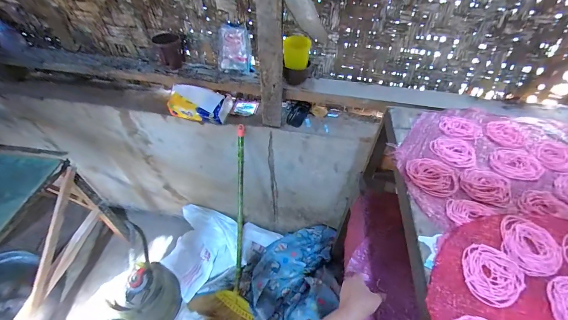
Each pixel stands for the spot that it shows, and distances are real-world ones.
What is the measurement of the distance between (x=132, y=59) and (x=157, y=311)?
93.7cm

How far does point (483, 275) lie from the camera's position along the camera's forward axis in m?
0.38

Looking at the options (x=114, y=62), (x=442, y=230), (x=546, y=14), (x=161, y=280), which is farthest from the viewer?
(x=161, y=280)

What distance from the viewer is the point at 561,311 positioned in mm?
349

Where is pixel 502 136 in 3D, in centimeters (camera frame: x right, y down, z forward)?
(44.5, -4.7, 55.9)

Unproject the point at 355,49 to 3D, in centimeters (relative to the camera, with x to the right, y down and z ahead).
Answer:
(21.2, -33.1, 82.0)

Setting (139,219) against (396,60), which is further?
(139,219)

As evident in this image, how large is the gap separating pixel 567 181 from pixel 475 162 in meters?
0.15

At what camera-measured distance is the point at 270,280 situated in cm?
116.8

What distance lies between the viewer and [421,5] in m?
0.72

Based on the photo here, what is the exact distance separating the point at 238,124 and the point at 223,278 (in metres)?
0.77

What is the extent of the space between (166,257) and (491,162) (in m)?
1.37

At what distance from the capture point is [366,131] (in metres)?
0.88

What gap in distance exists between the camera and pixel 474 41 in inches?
29.47

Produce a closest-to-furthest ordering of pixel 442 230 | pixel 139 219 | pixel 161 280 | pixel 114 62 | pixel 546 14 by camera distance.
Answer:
1. pixel 442 230
2. pixel 546 14
3. pixel 114 62
4. pixel 161 280
5. pixel 139 219

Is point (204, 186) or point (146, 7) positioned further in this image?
point (204, 186)

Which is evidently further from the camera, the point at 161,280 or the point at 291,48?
the point at 161,280

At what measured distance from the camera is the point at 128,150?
3.649 ft

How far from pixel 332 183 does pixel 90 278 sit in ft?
3.96

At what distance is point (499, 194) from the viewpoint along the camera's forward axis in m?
0.46

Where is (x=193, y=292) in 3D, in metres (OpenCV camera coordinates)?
(-0.402, 0.590, 1.219)

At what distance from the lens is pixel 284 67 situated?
2.583 ft

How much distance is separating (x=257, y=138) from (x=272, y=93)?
185mm
